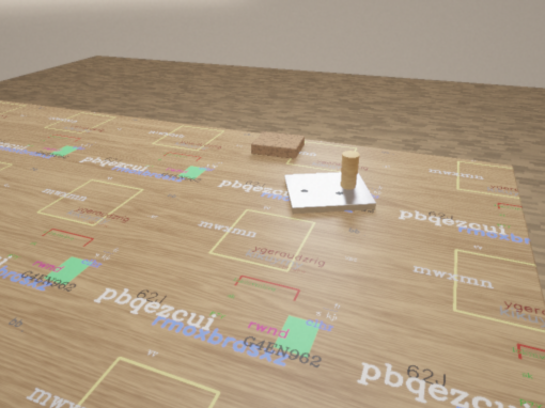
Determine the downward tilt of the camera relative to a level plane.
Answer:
Approximately 30°.
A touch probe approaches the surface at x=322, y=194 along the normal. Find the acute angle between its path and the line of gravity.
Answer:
Approximately 0°.
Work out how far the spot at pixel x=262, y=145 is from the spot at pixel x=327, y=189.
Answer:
Approximately 144 millimetres.
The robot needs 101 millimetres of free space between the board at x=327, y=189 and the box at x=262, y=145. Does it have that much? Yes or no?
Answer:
No.
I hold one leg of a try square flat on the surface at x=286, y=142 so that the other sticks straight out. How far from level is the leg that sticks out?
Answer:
Approximately 89°.
